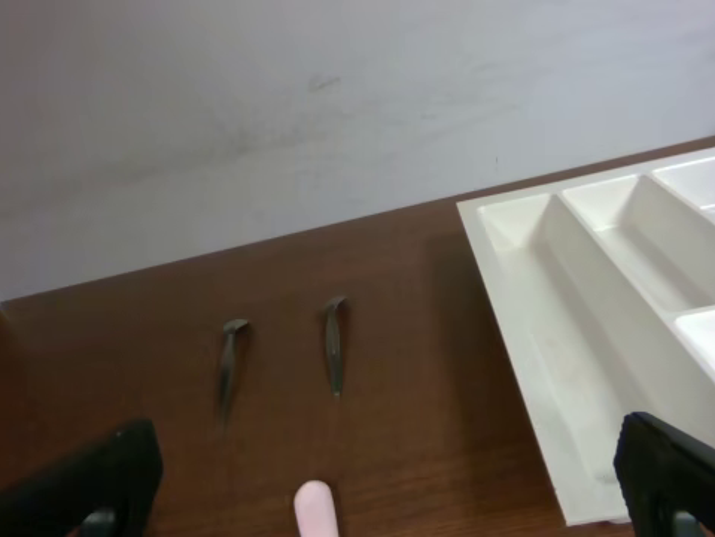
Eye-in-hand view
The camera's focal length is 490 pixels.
Now find how far pixel (684, 357) is from pixel (23, 225). (in cm) Number only.
73.6
Depth to pixel (90, 354), please. (in cm) Number only.
50.7
Compare the depth of pixel (267, 406) and pixel (501, 506); which is closer to the camera?
pixel (501, 506)
For the log: distance between pixel (267, 406) and pixel (501, 506) in cm? Number only.
18.7
In three-dimensional space, how far apart are pixel (90, 354) and pixel (435, 90) in cm? Number only.
47.3
Which is the closer of the two, pixel (23, 225) or pixel (102, 403)?
pixel (102, 403)
Which lies at the greater depth: pixel (684, 357) or pixel (435, 90)?
pixel (435, 90)
